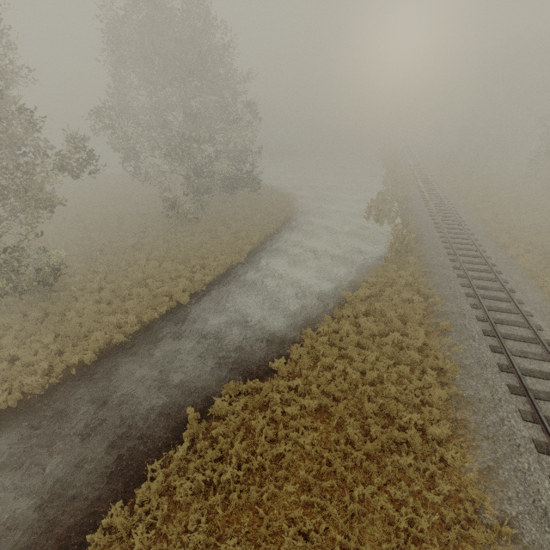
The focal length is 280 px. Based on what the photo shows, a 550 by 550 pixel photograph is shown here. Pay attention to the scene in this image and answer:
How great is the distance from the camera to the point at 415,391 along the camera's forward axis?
10148mm

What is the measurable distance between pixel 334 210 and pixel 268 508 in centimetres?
2699

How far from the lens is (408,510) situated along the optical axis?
283 inches

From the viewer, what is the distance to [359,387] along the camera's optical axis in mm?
10211

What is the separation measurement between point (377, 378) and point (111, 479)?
9.74 metres

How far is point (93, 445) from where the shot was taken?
9297 mm

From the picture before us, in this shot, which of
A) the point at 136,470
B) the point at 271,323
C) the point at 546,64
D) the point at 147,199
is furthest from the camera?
the point at 546,64

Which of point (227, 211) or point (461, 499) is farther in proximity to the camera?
point (227, 211)

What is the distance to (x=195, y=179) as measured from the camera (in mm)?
22500

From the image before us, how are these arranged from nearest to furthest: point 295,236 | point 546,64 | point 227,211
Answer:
point 295,236, point 227,211, point 546,64

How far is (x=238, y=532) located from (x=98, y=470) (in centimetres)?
484

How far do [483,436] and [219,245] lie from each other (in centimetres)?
1831

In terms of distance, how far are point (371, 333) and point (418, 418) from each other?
4.43 metres

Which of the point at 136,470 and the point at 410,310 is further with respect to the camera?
the point at 410,310

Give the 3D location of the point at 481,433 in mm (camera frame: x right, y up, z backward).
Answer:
(6453, -4950, -8586)

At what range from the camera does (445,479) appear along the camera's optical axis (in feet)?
26.3

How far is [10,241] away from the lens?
24312 mm

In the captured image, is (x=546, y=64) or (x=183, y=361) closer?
(x=183, y=361)

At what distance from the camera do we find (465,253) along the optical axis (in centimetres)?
1852

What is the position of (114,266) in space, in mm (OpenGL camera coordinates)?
(-11246, 573, -19297)

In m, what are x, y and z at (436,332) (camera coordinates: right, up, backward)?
(7.48, -2.65, -12.76)

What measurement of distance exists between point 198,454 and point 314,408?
4.17 m

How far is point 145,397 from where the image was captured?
35.5ft
